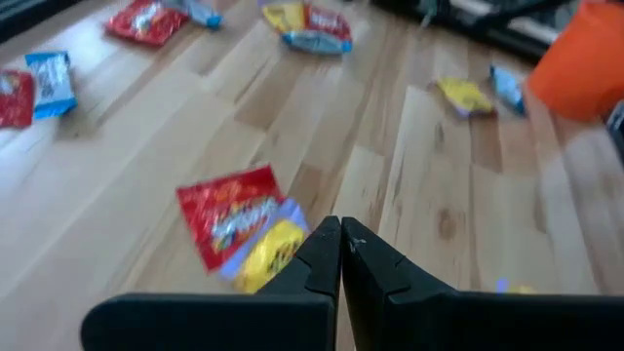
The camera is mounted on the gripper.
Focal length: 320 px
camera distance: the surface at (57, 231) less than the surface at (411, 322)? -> nope
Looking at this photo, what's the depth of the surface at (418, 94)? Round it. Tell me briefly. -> Looking through the camera, the surface at (418, 94) is about 42 cm away.
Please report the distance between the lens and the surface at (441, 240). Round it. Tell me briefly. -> The surface at (441, 240) lies at roughly 29 cm from the camera.
